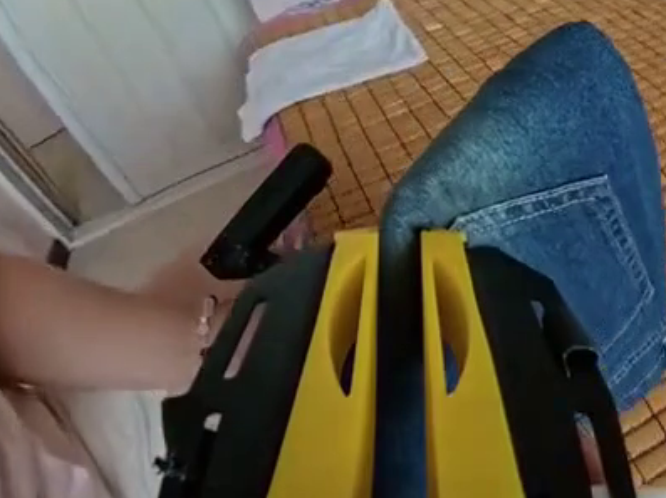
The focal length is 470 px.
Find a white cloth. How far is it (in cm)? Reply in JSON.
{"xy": [326, 61], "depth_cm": 84.2}
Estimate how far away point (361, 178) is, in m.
0.641
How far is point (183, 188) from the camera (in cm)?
153.1
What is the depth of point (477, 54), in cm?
78.1
